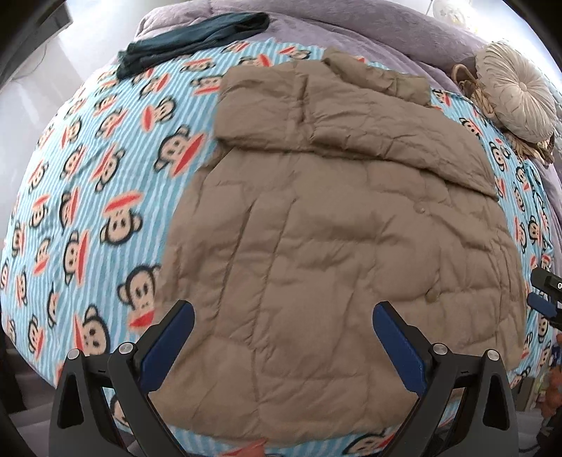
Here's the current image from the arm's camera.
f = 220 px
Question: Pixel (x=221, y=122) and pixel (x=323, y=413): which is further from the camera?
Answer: pixel (x=221, y=122)

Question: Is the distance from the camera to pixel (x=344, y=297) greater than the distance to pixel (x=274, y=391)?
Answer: Yes

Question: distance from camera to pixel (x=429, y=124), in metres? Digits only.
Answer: 0.258

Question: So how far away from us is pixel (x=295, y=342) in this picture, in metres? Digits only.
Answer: 0.173

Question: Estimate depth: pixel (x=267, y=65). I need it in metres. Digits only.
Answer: 0.336

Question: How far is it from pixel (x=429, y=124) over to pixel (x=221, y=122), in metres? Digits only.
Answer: 0.318

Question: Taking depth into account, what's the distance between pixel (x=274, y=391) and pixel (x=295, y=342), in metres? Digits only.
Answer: 0.049

